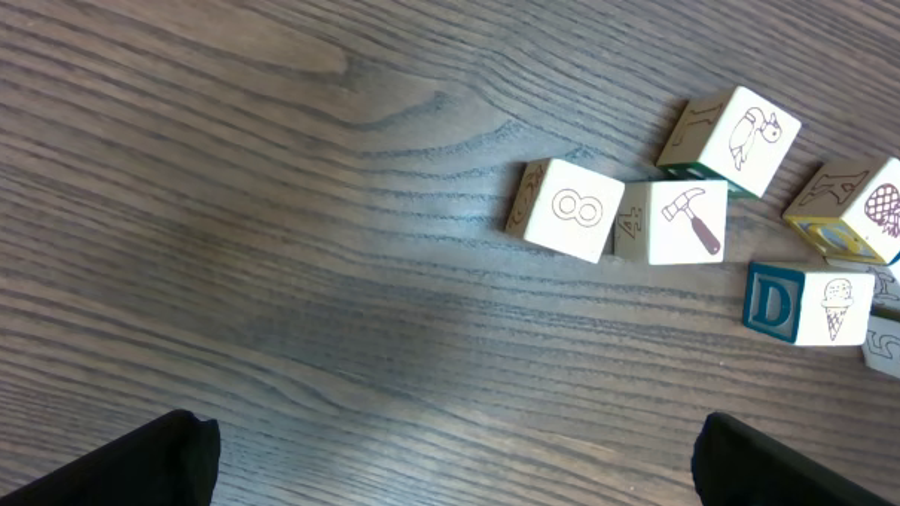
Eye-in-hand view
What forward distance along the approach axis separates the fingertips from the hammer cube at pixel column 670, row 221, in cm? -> 9.3 cm
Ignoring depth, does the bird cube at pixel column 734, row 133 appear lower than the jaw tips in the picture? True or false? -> false
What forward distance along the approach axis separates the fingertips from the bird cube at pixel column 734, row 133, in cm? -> 10.5 cm
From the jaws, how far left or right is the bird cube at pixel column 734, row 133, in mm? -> right by 107 mm
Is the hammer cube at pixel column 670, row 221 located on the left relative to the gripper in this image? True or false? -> false
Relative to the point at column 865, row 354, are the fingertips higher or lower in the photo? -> lower
